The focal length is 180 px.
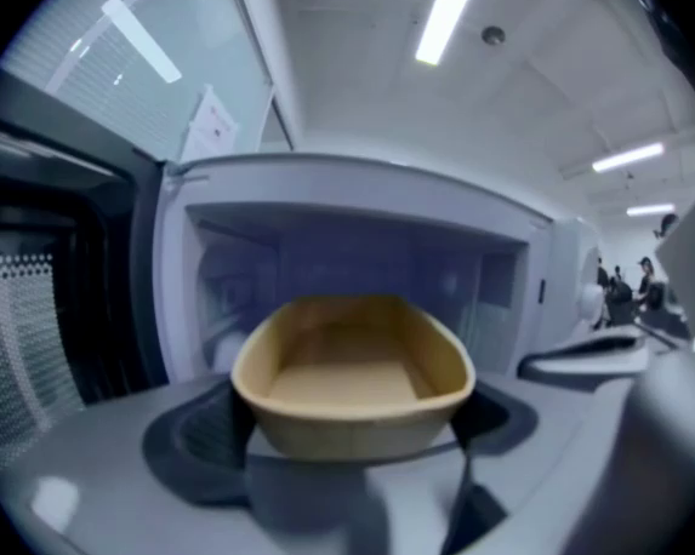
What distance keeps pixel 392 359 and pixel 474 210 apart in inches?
4.85

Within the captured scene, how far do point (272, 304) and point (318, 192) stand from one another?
0.277 meters

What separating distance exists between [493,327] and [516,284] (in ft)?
0.174

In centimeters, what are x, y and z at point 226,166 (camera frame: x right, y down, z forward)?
(-7.8, -7.2, 9.5)

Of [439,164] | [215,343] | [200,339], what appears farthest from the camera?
[439,164]

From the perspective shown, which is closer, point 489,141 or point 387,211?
point 387,211

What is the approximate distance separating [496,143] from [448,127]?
3.133 ft

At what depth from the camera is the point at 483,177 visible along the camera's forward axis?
2.090m

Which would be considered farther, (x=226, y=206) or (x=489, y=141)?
(x=489, y=141)

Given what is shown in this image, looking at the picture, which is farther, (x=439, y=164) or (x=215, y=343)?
(x=439, y=164)

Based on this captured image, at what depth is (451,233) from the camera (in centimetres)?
14.3

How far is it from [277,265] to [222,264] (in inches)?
6.46

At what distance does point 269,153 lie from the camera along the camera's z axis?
0.312 feet

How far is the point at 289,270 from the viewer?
34.2 centimetres

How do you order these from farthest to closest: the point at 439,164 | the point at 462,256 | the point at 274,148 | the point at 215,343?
the point at 439,164
the point at 274,148
the point at 462,256
the point at 215,343

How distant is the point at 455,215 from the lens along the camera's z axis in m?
0.113

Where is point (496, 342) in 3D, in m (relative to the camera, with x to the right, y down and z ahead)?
(0.154, 0.067, 0.151)

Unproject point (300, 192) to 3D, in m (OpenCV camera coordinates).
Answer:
(-0.028, -0.051, 0.103)

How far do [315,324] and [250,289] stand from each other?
0.177m

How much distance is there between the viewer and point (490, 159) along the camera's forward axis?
208.3cm

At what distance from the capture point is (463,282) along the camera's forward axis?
0.212 metres

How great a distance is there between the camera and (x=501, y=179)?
2115mm

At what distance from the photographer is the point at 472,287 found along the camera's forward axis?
7.75 inches
